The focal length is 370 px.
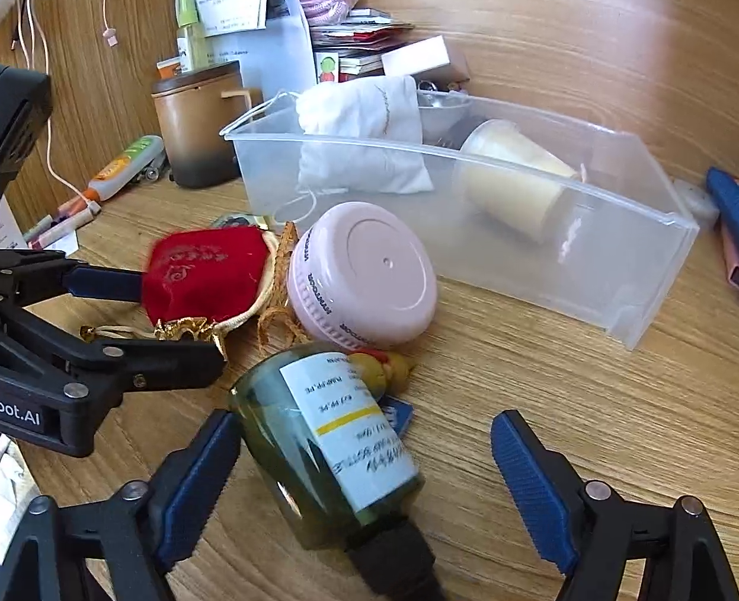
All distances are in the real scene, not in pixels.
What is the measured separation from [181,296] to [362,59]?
0.988 feet

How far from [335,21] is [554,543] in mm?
425

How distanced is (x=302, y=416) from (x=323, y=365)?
0.052 ft

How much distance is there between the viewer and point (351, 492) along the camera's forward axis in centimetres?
8.1

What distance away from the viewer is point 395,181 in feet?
0.576

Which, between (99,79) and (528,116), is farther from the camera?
(99,79)

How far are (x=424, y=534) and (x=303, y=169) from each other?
7.37 inches

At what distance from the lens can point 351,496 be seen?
3.16 inches

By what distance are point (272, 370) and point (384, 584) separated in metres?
0.066

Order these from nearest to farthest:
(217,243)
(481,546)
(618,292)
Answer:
(481,546) < (618,292) < (217,243)

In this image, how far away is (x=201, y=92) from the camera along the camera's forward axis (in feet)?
0.837

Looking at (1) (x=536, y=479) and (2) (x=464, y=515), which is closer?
(1) (x=536, y=479)

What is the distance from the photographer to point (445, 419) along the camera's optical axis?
0.139 meters

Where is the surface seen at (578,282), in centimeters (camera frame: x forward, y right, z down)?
(16.0, 10.3, -1.0)

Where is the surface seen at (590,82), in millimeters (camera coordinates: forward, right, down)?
(289, 237, -238)

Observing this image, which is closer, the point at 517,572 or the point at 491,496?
the point at 517,572

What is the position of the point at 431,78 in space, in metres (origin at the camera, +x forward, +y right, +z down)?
(0.328, 0.064, -0.233)

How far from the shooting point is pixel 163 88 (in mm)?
244

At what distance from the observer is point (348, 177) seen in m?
0.187

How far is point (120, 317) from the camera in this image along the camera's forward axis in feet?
0.619

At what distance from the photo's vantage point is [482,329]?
17.4 cm

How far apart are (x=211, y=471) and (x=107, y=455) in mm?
91

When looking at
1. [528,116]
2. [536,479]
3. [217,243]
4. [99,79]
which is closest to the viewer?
[536,479]
